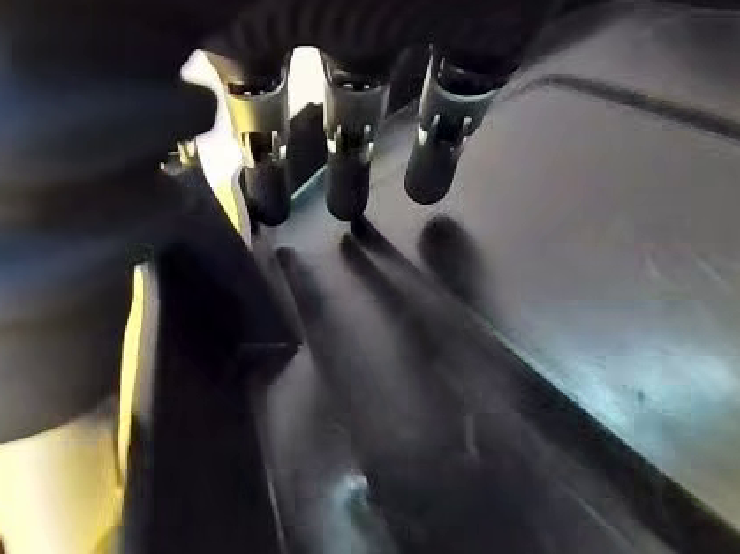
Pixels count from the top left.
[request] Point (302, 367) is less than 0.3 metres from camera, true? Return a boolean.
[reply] True
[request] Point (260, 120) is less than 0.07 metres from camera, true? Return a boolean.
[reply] False
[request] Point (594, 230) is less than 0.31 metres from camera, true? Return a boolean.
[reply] True
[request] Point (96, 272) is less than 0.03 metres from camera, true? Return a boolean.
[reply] False
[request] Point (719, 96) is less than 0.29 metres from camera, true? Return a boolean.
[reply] True
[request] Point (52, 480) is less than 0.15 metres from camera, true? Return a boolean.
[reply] True
